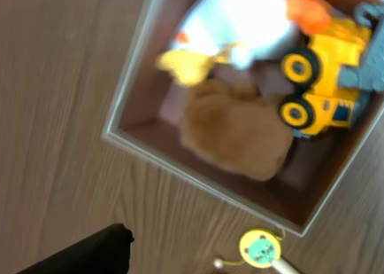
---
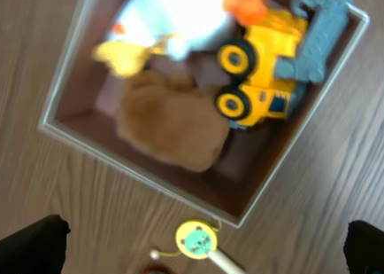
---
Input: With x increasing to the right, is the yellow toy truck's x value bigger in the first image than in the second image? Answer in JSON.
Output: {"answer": "yes"}
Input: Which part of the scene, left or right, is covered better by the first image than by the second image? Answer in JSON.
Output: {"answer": "left"}
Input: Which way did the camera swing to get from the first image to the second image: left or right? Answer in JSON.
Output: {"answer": "right"}
